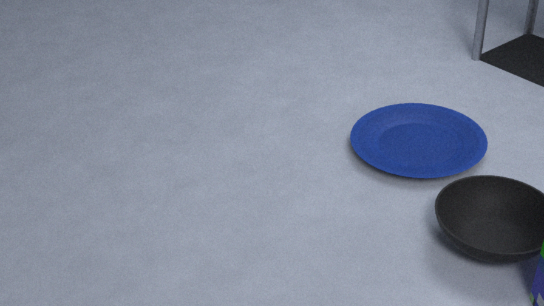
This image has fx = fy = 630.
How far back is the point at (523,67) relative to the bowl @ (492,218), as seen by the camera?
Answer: 31.9 centimetres
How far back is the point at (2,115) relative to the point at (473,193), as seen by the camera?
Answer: 29.6 centimetres
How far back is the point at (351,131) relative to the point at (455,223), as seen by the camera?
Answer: 17.6 centimetres
